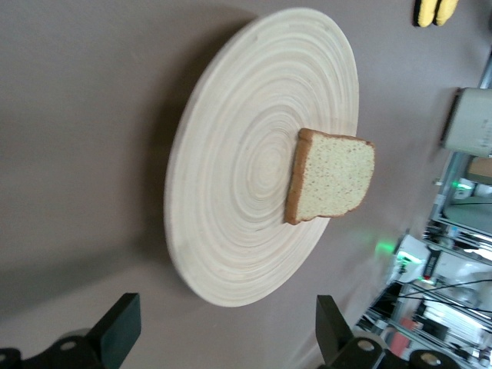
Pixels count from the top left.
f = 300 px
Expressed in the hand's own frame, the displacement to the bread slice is 0.116m right, 0.072m up and 0.211m forward.
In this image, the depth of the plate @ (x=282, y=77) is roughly 0.276m.
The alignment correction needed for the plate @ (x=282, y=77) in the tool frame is 0.042m right and 0.155m up.
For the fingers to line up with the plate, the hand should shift 0.042m right.
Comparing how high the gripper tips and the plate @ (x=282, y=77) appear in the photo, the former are lower.
